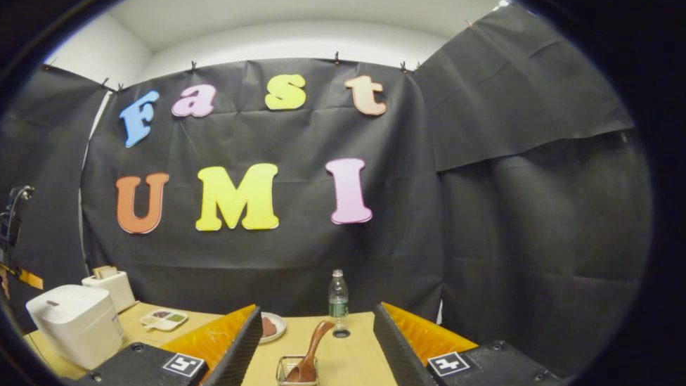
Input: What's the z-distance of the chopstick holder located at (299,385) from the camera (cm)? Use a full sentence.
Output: The chopstick holder located at (299,385) appears at a camera distance of 22.7 cm.
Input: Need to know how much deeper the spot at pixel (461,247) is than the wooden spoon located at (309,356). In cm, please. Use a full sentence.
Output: The distance from the camera to the spot at pixel (461,247) exceeds that to the wooden spoon located at (309,356) by 52.9 cm.
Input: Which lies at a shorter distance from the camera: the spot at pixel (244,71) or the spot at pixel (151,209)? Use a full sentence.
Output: Of the spot at pixel (244,71) and the spot at pixel (151,209), the camera is closer to the spot at pixel (151,209).
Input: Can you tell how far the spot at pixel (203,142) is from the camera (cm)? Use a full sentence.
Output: The spot at pixel (203,142) appears at a camera distance of 86.3 cm.
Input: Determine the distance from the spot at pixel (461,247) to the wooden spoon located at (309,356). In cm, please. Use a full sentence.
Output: In the real scene, the spot at pixel (461,247) and the wooden spoon located at (309,356) are separated by 77.6 cm, point to point.
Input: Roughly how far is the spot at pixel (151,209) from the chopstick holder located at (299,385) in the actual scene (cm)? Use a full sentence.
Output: Going straight from the spot at pixel (151,209) to the chopstick holder located at (299,385) covers 95.9 cm.
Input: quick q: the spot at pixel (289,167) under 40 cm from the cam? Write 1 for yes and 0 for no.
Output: 0
